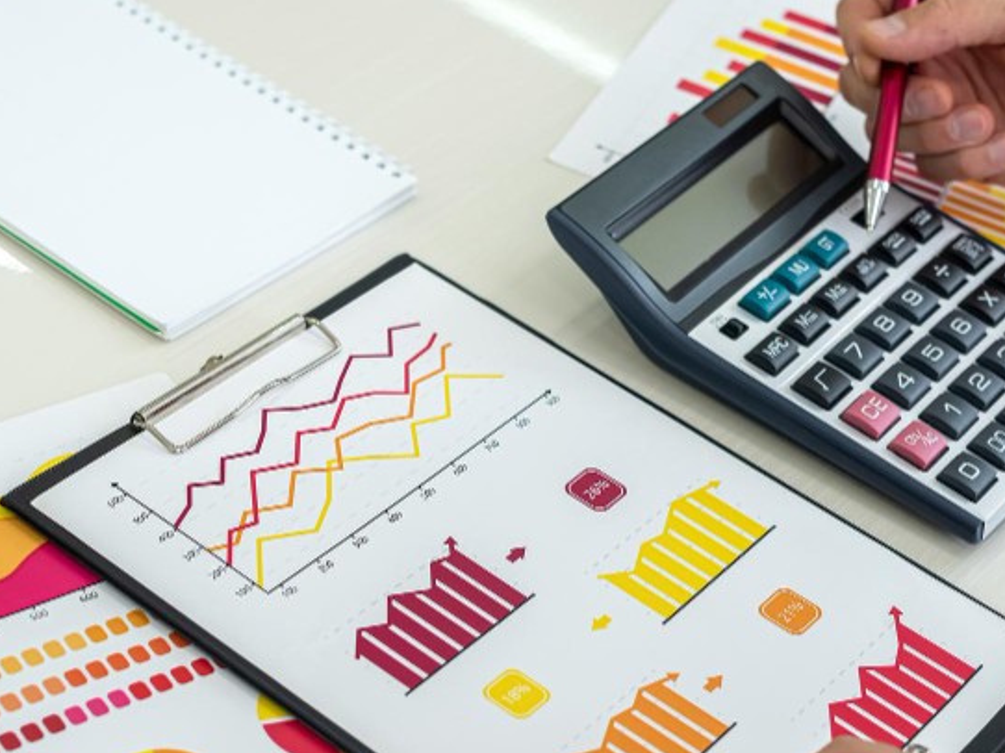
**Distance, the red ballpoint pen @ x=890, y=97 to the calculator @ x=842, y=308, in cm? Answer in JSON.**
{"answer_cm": 9.6}

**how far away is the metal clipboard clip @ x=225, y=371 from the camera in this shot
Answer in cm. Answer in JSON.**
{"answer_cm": 80.6}

